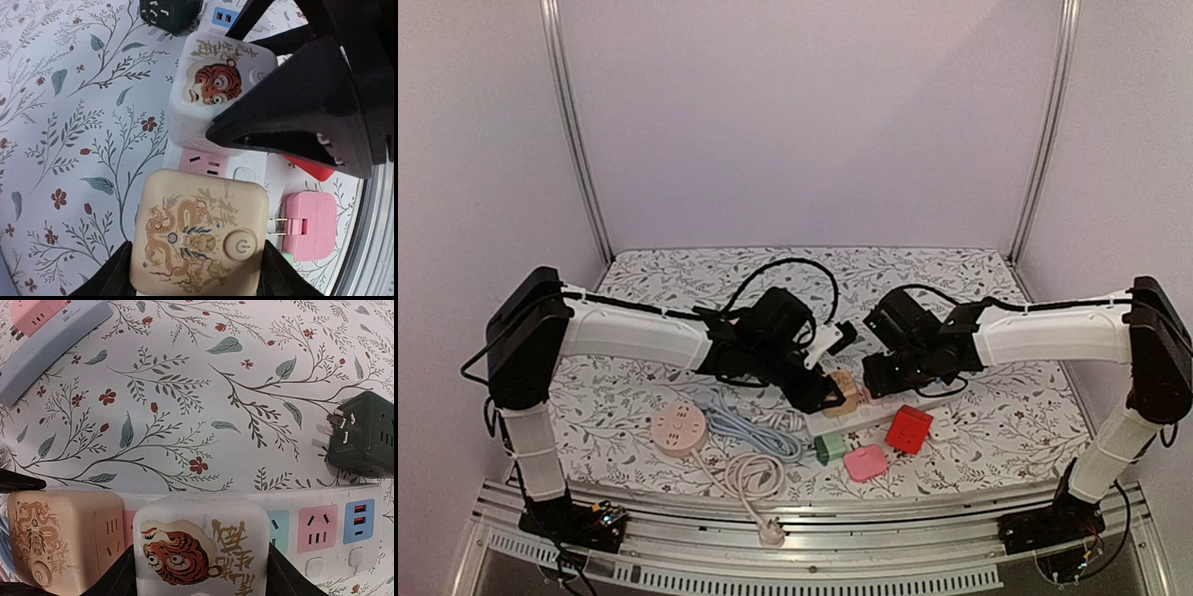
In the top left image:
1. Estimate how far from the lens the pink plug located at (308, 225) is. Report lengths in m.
~0.160 metres
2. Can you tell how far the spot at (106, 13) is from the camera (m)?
~0.219 metres
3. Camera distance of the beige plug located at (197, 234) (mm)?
~78 millimetres
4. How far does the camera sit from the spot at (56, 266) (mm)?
~133 millimetres
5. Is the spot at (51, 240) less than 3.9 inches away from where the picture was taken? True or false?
false
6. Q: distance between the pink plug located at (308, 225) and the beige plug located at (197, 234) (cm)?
~13.5 centimetres
